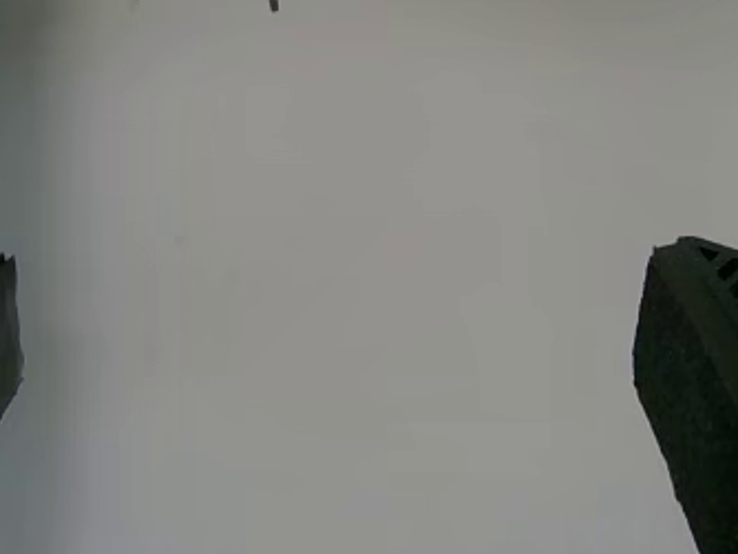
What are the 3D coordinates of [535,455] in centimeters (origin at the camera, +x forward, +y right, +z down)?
(35.0, 6.7, 7.0)

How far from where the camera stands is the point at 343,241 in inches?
13.92

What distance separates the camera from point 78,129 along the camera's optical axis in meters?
0.35

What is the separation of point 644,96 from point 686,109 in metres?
0.02

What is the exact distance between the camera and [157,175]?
0.35 metres

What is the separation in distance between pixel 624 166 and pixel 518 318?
0.263 ft

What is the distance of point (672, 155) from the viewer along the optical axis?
36.4 centimetres

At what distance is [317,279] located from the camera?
0.35m

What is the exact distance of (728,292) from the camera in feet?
0.32

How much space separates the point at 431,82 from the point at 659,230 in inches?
4.51

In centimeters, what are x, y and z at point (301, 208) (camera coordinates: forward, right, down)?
(35.4, -2.7, -2.9)

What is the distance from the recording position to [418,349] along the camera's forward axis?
0.35 metres

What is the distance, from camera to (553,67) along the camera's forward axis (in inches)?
14.37

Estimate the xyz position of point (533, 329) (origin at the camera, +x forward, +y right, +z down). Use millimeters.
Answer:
(355, 67, 21)

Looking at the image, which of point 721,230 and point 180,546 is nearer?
point 180,546

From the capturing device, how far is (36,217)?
34.8cm

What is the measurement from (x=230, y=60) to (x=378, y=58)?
0.205 ft

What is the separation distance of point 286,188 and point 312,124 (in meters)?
0.03

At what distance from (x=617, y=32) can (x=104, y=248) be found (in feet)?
0.78
